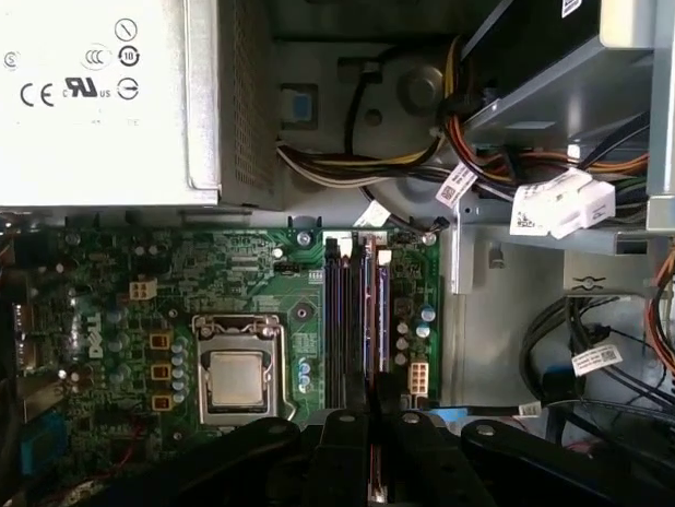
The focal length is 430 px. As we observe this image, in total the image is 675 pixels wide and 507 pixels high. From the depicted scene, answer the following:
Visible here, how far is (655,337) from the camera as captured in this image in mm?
229

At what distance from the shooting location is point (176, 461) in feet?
0.295

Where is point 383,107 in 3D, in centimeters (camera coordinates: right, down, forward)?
(2.7, -8.6, 25.4)

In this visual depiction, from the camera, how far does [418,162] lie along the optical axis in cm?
24.4

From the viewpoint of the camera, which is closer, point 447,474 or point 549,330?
point 447,474

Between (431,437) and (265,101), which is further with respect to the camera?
(265,101)

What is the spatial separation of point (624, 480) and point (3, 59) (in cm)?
16.4

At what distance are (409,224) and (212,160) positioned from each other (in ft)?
0.519

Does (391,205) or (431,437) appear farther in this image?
(391,205)

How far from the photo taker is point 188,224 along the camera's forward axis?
0.248 metres

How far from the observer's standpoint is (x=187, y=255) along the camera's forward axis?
247mm

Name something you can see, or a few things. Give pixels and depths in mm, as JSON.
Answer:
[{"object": "processor chip", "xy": [238, 378], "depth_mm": 249}]

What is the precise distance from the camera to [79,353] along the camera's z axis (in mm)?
251

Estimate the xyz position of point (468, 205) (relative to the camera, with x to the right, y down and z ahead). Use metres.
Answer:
(0.077, -0.028, 0.254)

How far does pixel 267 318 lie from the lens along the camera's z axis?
24.9 centimetres

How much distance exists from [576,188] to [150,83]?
4.94 inches

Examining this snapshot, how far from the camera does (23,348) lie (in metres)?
0.247

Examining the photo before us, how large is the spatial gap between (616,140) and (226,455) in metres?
0.153
